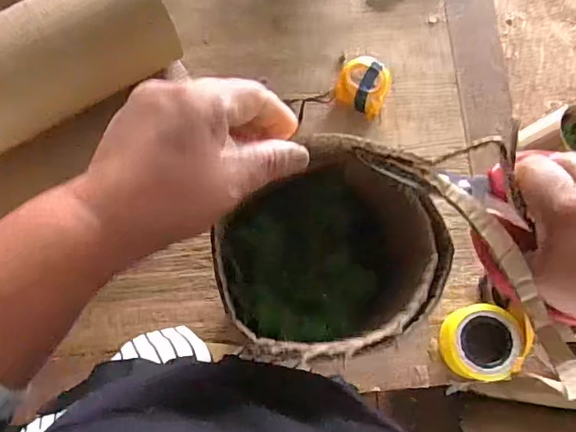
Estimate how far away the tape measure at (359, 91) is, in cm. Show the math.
Edges: (375, 58), (349, 108)
Actual span ≈ 8.7 cm
Span in pixels = √((375 - 349)² + (108 - 58)²) = 56 px
Focal length ≈ 490 px
Distance from the camera = focal length × actual span / span in pixels = 490 × 8.7 / 56 = 76.1 cm
